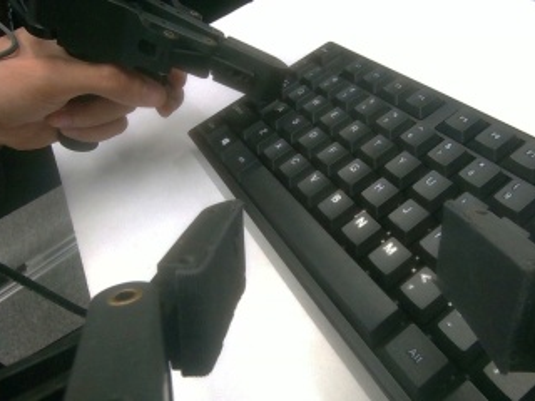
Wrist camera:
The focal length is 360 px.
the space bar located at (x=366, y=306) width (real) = 1.7 centimeters
